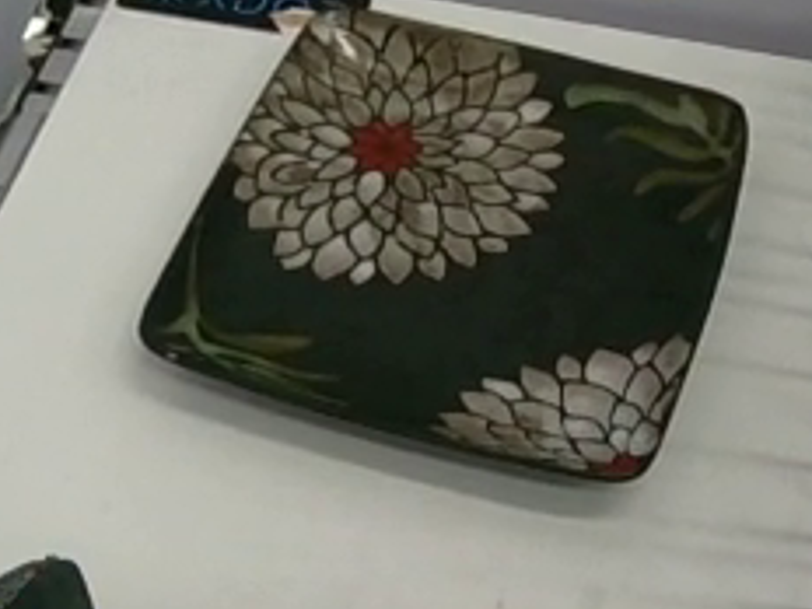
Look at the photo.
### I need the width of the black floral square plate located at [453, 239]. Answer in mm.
194 mm

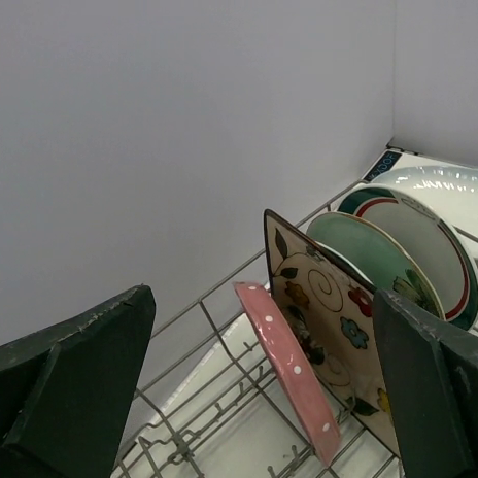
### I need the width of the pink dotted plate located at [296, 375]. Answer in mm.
27 mm

